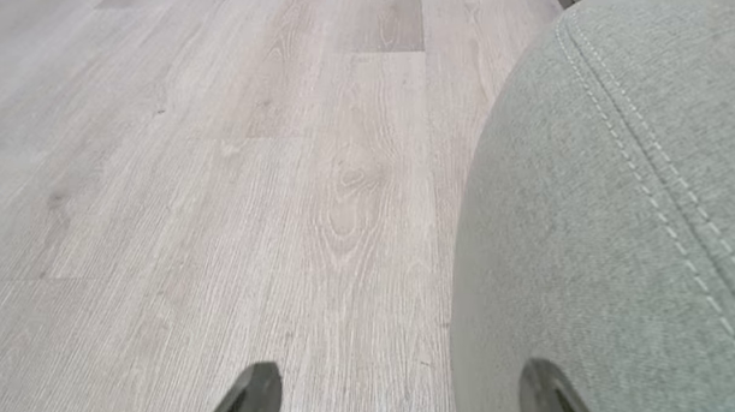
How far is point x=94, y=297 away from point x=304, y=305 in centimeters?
23.4 centimetres.
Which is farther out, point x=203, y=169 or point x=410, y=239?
Point x=203, y=169.
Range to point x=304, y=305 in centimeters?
62.9 centimetres.
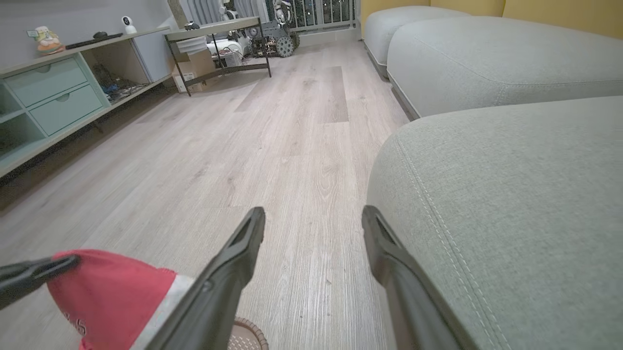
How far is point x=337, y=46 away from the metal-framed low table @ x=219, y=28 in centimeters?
156.7 centimetres.
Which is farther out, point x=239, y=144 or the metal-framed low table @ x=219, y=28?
The metal-framed low table @ x=219, y=28.
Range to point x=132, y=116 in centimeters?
187.2 centimetres.
